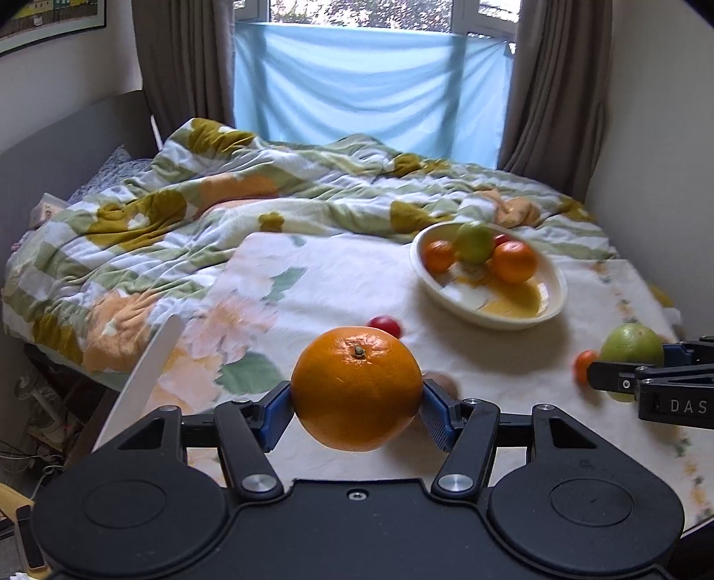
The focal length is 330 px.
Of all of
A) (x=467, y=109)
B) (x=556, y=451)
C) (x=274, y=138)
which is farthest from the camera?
(x=274, y=138)

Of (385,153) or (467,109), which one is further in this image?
(467,109)

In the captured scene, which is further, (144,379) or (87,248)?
(87,248)

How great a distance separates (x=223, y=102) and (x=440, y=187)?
3.376 ft

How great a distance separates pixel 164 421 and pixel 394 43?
5.197 feet

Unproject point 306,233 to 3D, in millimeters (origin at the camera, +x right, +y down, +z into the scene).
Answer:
(-123, -189, 777)

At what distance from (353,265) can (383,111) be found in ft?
4.149

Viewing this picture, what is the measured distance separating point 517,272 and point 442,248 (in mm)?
95

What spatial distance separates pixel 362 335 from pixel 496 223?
85.0 cm

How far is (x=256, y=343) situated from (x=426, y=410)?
0.726 feet

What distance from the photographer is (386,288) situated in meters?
0.372

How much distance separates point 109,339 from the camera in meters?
0.536

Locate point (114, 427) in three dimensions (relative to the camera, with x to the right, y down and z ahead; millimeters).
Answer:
(-189, 89, 196)

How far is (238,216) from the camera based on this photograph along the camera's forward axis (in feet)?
2.480

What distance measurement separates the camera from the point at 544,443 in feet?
0.235

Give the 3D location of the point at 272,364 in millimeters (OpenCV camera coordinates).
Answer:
(-77, 47, 290)

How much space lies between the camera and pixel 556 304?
0.330m

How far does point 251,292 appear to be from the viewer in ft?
1.172

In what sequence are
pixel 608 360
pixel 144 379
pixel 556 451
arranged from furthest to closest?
pixel 144 379 > pixel 608 360 > pixel 556 451

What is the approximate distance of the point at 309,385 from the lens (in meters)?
0.121

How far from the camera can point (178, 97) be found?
1116 mm

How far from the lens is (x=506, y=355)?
30.7 cm

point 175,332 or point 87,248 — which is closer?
point 175,332
